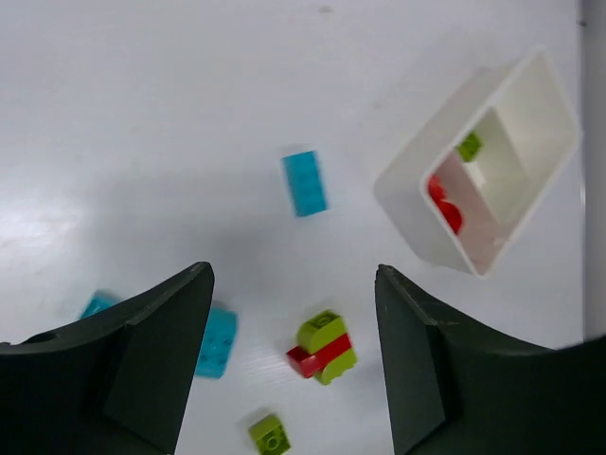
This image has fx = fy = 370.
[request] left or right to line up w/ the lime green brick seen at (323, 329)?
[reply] Right.
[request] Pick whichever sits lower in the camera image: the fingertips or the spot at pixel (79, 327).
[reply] The spot at pixel (79, 327).
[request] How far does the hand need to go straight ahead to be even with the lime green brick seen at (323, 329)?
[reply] 0.082 m.
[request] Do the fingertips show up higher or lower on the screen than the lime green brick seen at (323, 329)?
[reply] Higher.
